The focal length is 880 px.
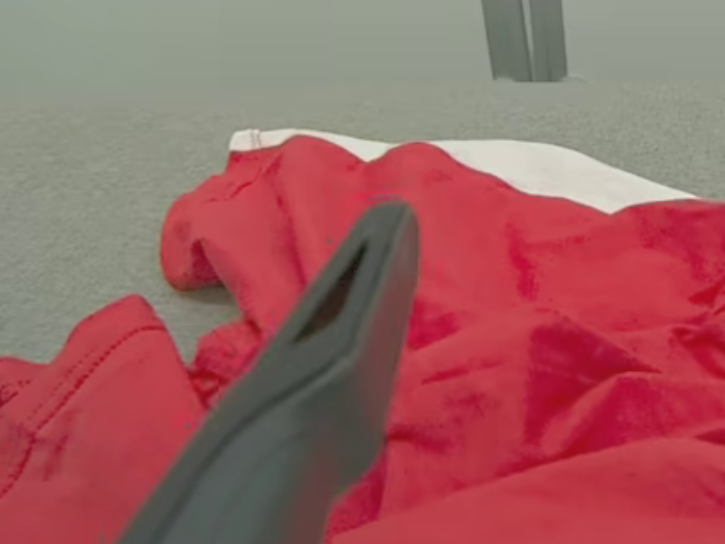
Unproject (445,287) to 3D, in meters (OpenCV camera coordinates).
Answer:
(0.029, 0.005, 0.309)

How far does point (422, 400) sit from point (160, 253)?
0.596 ft

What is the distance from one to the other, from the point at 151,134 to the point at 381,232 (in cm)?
45.0

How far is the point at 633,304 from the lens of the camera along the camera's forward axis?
0.981 feet

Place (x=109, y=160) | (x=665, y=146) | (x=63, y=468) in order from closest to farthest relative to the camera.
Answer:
(x=63, y=468) < (x=665, y=146) < (x=109, y=160)

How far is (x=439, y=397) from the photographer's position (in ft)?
0.777

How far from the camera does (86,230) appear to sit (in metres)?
0.442

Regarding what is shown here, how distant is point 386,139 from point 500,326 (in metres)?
0.235

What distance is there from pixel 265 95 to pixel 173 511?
50.1 centimetres

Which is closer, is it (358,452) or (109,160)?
(358,452)

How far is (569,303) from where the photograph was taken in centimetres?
31.0

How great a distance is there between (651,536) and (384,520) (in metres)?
0.066

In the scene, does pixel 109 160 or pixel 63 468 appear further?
pixel 109 160

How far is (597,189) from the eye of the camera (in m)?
0.355

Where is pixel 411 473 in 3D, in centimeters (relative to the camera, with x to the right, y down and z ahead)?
(1.3, 5.1, 23.4)

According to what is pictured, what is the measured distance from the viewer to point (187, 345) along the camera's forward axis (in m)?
0.353

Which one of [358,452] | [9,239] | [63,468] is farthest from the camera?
[9,239]

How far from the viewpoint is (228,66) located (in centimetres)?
94.3

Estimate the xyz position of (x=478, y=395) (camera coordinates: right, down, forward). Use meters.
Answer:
(0.031, 0.032, 0.233)

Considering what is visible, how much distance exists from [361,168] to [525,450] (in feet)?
0.673

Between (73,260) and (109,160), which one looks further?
(109,160)

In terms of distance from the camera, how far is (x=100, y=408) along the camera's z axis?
29.7 cm

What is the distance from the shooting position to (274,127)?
1.674 ft
